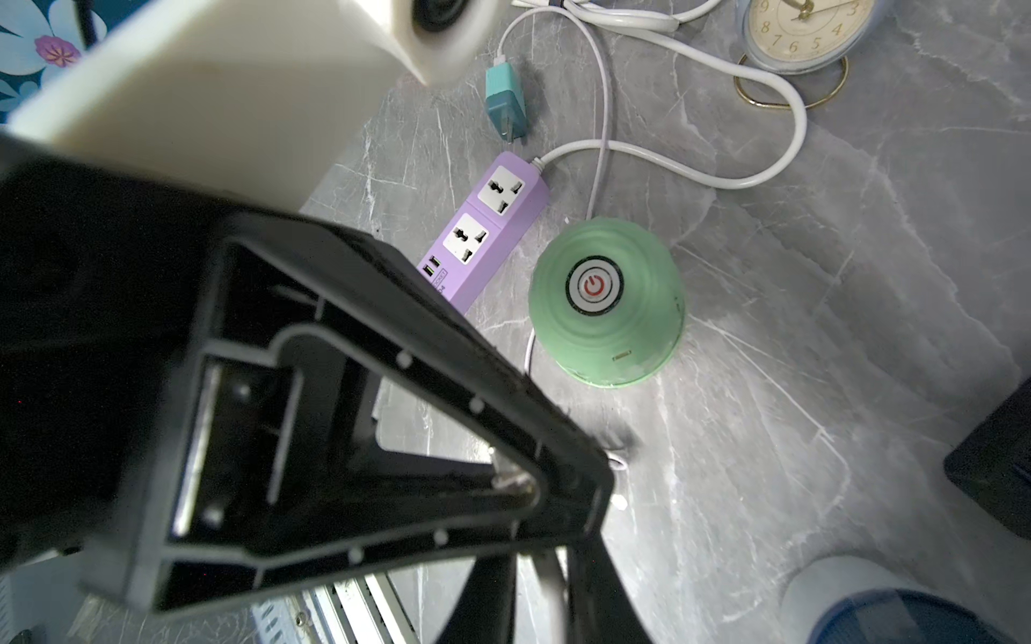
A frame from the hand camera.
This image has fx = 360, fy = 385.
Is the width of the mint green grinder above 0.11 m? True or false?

False.

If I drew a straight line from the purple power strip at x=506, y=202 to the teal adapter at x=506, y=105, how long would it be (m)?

They're about 0.084 m apart.

